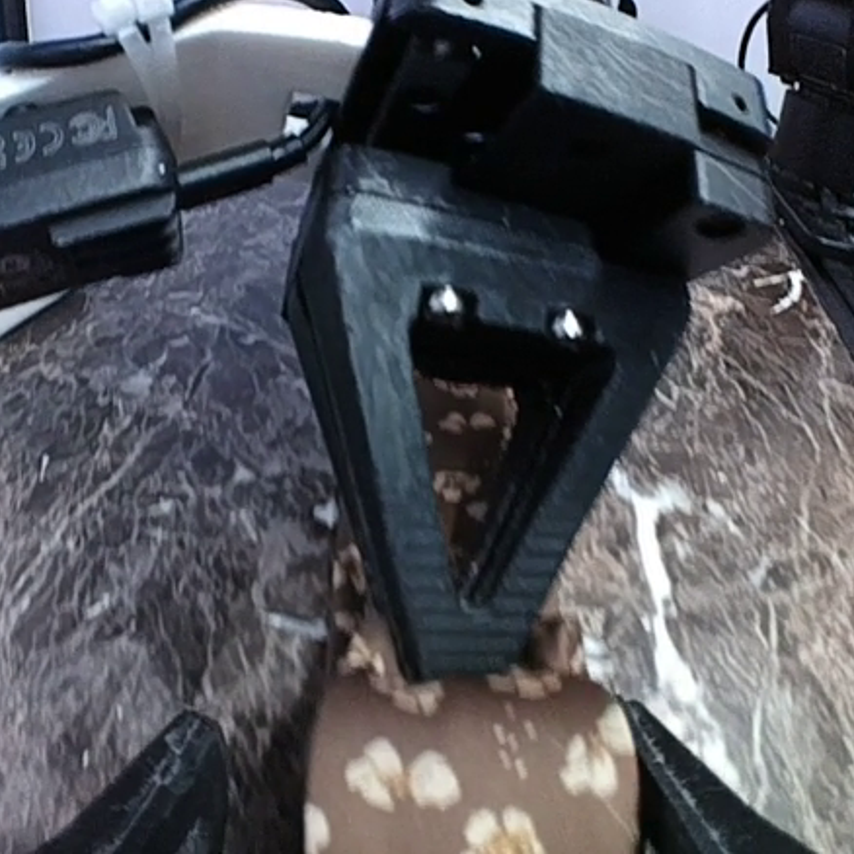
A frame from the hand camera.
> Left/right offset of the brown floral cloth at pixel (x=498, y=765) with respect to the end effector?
It comes to 0.4 in right.
